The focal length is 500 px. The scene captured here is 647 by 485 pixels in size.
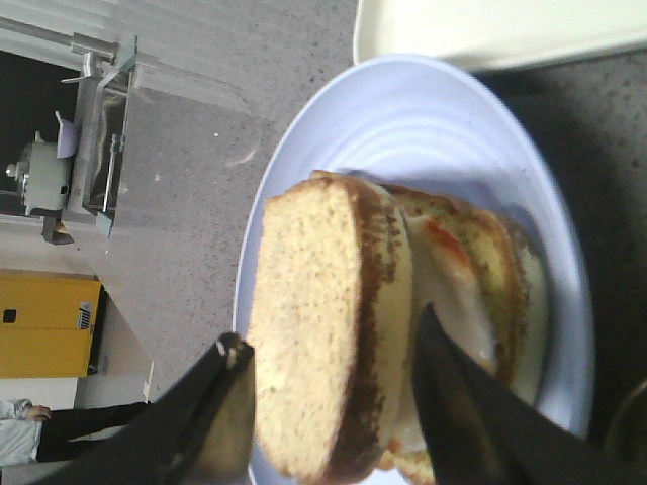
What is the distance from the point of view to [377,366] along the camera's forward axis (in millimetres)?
142

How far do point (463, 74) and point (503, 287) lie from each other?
0.069m

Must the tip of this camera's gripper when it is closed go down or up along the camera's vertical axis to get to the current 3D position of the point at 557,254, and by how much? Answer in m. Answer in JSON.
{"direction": "up", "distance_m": 0.026}

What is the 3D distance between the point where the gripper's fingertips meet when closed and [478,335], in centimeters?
5.4

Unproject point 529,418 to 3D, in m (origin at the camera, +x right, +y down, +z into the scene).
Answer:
(0.031, 0.028, 0.076)

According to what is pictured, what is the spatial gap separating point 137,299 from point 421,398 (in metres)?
0.598

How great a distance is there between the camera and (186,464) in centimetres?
6.8

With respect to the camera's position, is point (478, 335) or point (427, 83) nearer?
point (478, 335)

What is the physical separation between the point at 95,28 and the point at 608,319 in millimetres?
1482

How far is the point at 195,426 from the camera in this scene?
7.6 cm

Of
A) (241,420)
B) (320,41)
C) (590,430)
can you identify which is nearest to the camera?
(241,420)

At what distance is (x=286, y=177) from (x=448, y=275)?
14.3 centimetres

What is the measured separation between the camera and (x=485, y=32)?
19.6cm

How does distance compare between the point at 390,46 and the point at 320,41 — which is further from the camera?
the point at 320,41

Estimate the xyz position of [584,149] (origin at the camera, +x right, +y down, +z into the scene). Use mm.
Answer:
(84, -26, 160)

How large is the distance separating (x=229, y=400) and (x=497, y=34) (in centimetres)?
16.7

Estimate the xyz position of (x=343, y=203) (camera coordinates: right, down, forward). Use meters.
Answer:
(0.007, -0.009, 0.158)

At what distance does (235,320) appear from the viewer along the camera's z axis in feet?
1.005

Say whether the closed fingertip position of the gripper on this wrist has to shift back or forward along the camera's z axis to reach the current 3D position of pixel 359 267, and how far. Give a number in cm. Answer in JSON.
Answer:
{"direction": "forward", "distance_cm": 2.8}

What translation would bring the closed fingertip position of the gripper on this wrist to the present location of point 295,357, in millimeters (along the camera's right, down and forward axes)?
(-11, 10, 50)

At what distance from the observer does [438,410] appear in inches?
3.57

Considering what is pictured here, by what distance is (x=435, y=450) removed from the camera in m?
0.095

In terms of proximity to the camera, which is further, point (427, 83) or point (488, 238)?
point (427, 83)

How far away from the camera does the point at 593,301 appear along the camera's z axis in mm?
152

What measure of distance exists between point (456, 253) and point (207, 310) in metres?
0.308

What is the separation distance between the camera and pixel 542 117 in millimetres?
175

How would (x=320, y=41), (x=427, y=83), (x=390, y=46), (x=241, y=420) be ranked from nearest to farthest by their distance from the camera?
(x=241, y=420) → (x=427, y=83) → (x=390, y=46) → (x=320, y=41)
